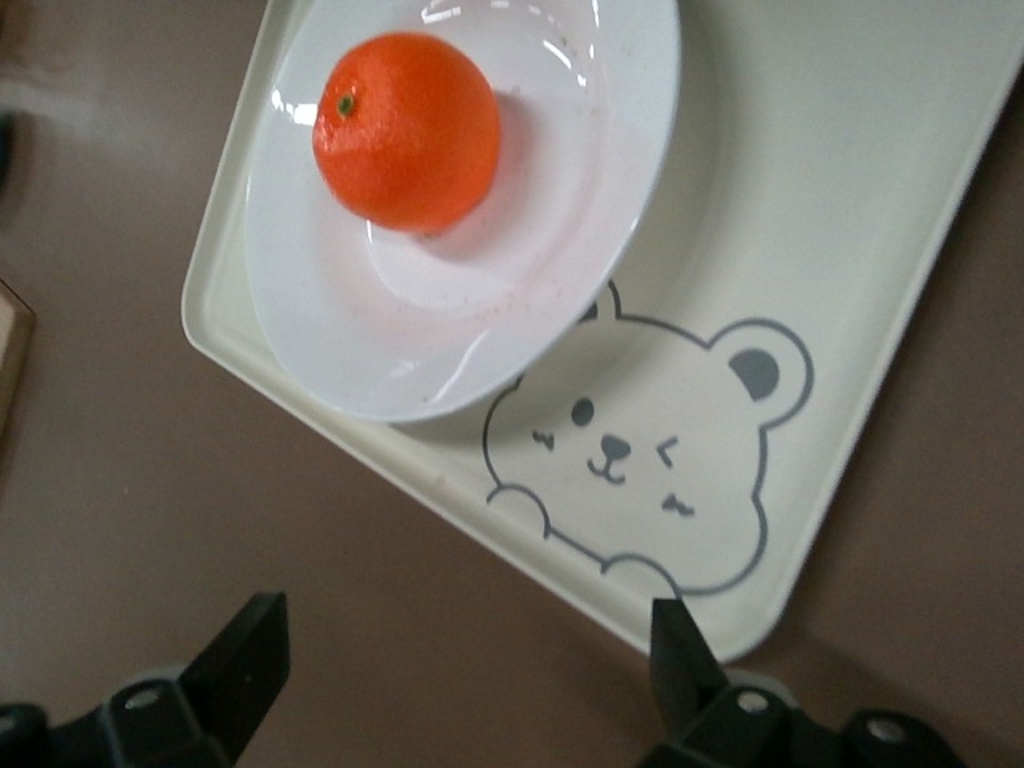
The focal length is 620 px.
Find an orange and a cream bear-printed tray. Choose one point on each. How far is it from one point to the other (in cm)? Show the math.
Orange: pixel (408, 133), depth ≈ 21.9 cm
Cream bear-printed tray: pixel (864, 287), depth ≈ 17.4 cm
Difference in the image plane ≈ 15.0 cm
Depth difference = 21.9 - 17.4 = 4.5 cm
Total distance = √(difference in the image plane² + depth difference²) = √(15.0² + 4.5²) = 15.7 cm
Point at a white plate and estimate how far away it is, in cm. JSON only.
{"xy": [479, 319], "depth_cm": 24.9}
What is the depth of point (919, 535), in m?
0.164
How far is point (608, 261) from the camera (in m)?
0.198
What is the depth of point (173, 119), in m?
0.443
